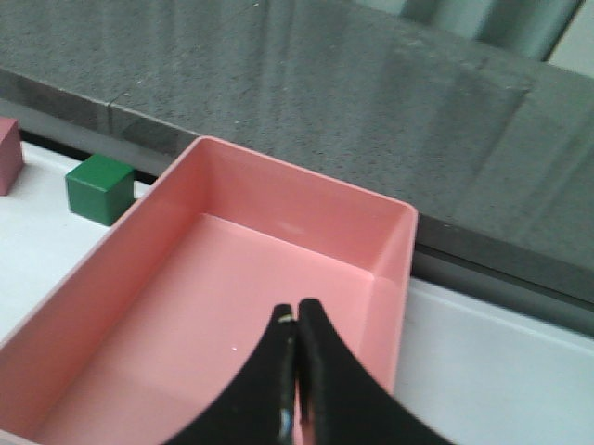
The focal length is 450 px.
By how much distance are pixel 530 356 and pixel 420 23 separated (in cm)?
75.1

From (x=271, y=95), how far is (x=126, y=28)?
246 mm

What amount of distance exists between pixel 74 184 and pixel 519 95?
696 mm

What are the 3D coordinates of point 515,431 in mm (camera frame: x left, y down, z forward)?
(-191, 194, 407)

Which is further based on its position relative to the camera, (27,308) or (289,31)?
(289,31)

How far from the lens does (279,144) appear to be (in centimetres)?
51.0

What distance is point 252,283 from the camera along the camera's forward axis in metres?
0.466

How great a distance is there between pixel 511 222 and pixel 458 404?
0.195m

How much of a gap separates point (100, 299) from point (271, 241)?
0.665ft

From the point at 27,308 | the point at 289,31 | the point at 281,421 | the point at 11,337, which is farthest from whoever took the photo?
the point at 289,31

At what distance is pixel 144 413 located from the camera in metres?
0.350

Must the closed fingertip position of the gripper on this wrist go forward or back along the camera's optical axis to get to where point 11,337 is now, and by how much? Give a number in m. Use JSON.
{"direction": "forward", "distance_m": 0.155}

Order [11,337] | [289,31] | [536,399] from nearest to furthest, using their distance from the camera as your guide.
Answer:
[11,337] → [536,399] → [289,31]

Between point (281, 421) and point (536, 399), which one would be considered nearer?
point (281, 421)

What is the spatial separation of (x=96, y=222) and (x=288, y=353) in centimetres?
46.1

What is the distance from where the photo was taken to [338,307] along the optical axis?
46.5cm

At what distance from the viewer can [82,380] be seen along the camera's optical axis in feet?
1.173

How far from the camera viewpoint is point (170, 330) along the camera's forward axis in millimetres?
406

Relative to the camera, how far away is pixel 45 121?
0.545 metres

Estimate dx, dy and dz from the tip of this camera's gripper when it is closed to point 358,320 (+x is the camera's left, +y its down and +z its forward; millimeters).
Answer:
(-58, 77, 341)

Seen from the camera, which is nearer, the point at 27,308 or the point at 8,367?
the point at 8,367

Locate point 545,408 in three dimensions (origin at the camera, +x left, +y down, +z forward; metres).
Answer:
(-0.230, 0.184, 0.431)

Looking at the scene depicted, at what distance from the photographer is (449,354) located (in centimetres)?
45.7

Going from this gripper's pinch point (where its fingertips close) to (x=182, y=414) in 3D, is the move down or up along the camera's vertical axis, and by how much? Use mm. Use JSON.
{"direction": "down", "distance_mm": 125}

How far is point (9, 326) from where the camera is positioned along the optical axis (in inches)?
15.18

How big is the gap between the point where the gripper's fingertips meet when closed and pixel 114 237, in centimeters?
27.4

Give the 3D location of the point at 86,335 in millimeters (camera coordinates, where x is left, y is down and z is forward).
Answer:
(166, 95, 355)
